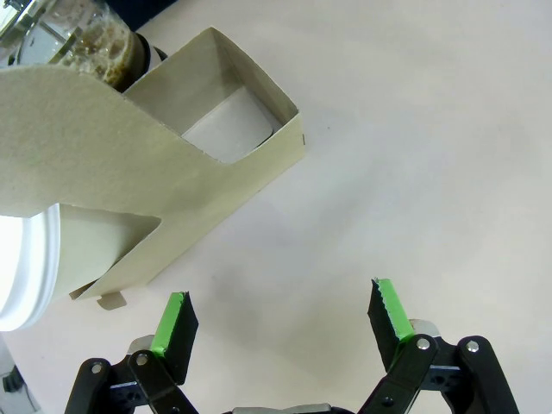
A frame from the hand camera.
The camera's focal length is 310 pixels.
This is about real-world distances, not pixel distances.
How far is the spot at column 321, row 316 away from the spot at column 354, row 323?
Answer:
1.1 in
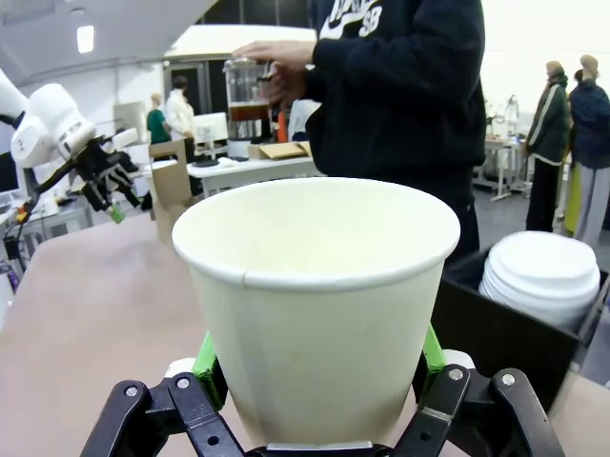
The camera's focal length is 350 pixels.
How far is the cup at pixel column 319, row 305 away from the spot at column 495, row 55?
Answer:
264.7 in
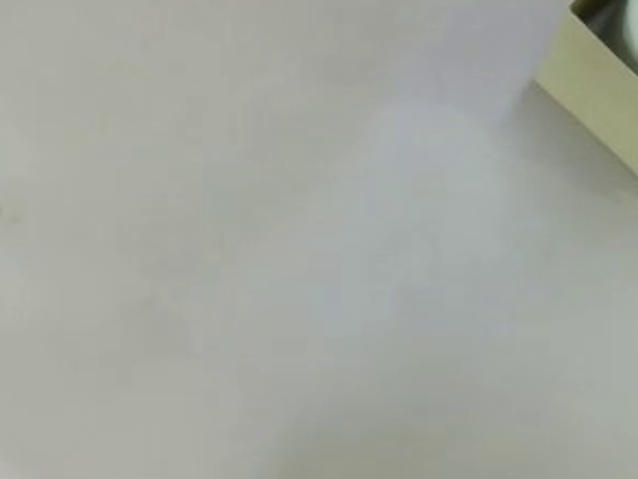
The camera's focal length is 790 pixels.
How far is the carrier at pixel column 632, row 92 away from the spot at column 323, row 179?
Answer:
5.5 in
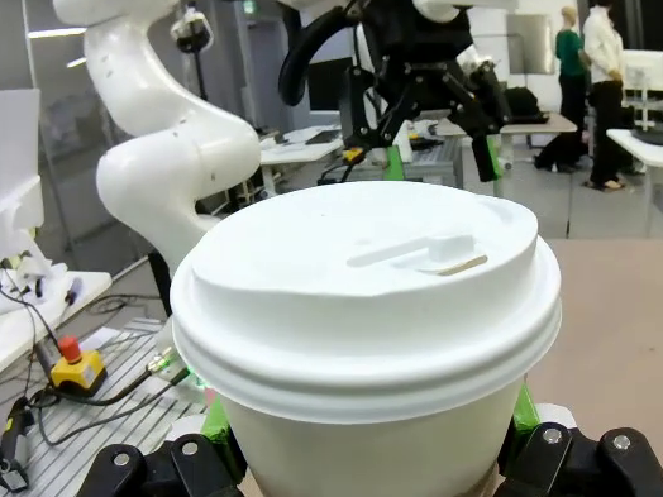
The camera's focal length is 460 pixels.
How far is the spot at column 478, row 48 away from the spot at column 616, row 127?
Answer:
103.4 in
